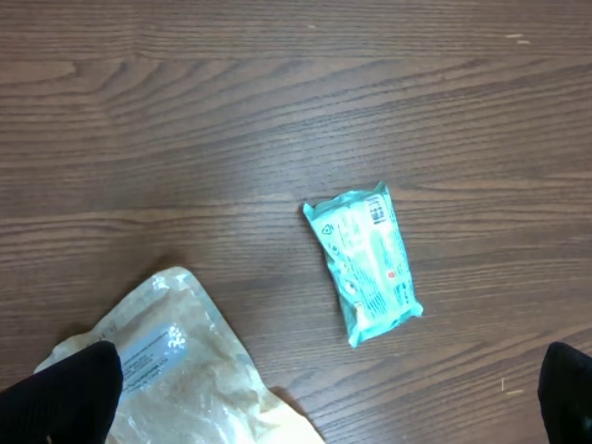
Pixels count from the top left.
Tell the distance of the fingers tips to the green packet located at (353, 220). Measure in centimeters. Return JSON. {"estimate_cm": 25.4}
